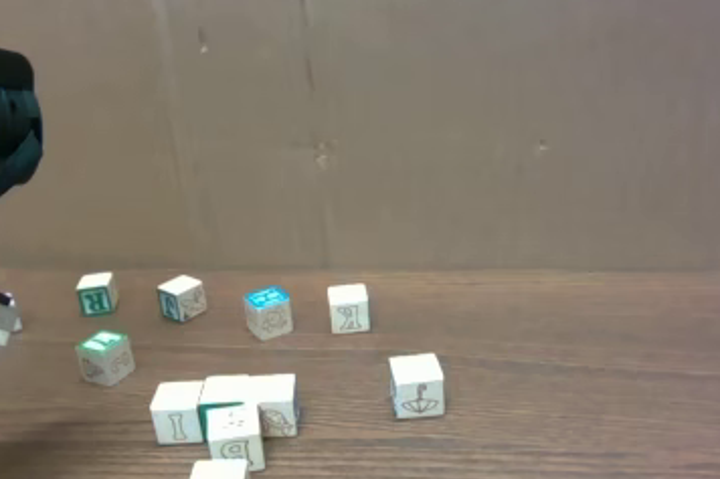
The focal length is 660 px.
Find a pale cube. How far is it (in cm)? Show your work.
Position in the image: (413, 370)
Edges: (417, 354), (417, 417)
Size in the image = 417 - 354 = 63 px
Actual size: about 4.0 cm
Distance from the camera = focal length * actual size / size in the image = 660 * 4.0 / 63 = 41.9 cm
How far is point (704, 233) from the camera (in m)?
0.541
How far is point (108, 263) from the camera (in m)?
0.748
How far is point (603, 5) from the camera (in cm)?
49.9
